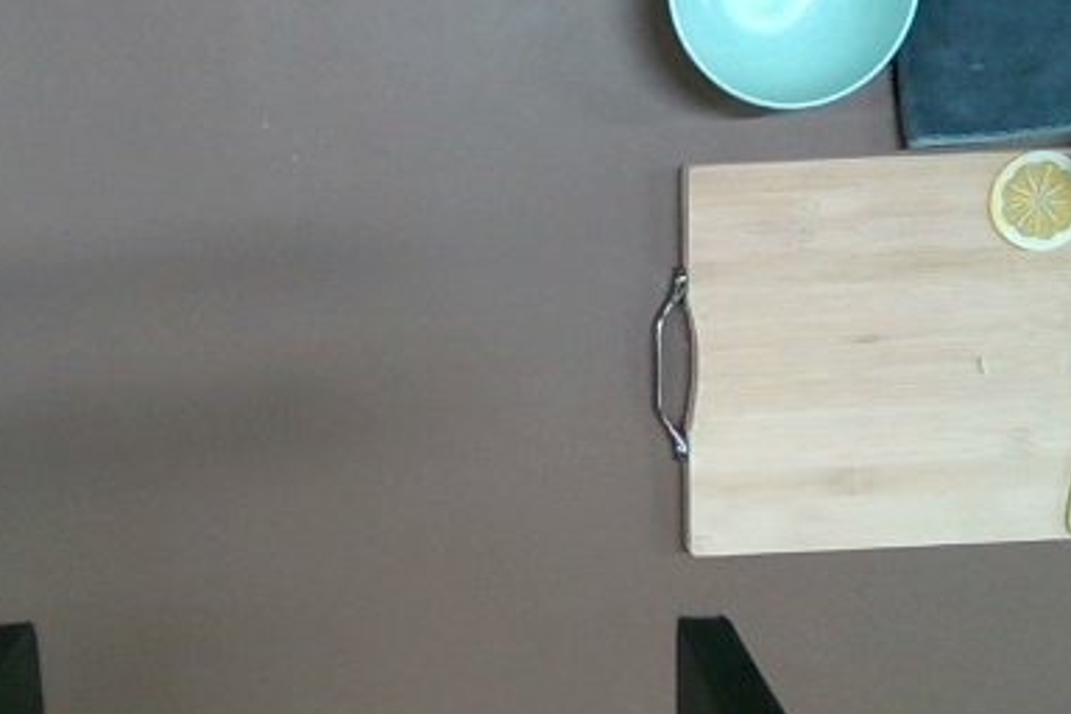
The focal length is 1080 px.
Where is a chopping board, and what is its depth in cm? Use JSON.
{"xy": [888, 358], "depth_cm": 63.3}
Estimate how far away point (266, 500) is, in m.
0.653
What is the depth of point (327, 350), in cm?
63.9
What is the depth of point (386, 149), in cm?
62.3
